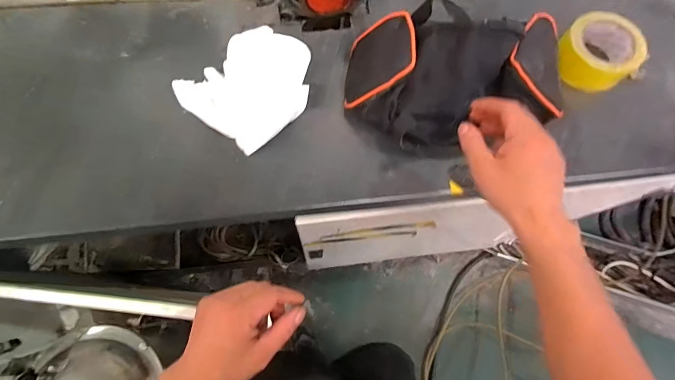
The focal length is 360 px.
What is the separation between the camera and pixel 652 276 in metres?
1.45

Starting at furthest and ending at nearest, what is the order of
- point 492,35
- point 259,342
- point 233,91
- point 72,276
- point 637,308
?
point 637,308 > point 72,276 > point 233,91 > point 492,35 > point 259,342

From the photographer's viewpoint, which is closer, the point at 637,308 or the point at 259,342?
the point at 259,342

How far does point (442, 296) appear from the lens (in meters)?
1.41

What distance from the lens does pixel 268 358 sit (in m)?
0.34

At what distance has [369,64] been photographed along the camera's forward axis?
0.54 metres

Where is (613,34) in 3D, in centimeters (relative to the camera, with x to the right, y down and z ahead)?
(43.8, -24.8, 59.6)

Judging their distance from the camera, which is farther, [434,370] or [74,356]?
[434,370]

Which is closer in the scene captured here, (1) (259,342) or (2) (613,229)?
(1) (259,342)

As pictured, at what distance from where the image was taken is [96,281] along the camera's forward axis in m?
1.27

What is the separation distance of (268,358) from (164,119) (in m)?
0.38

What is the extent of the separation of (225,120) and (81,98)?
236 mm

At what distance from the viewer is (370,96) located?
1.683 feet

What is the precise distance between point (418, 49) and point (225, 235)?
40.84 inches

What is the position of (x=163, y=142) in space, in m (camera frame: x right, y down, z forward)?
(-0.262, -0.071, 0.521)

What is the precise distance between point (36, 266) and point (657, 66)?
1744 millimetres

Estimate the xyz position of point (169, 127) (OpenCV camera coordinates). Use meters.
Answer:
(-0.255, -0.095, 0.527)

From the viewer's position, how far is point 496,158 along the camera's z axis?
14.20 inches

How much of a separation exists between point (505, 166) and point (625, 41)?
0.42m

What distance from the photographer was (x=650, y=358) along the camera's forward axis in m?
1.52

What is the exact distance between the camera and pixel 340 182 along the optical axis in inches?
20.61

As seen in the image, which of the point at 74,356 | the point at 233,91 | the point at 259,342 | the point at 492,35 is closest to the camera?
the point at 259,342

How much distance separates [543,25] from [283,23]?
403 mm
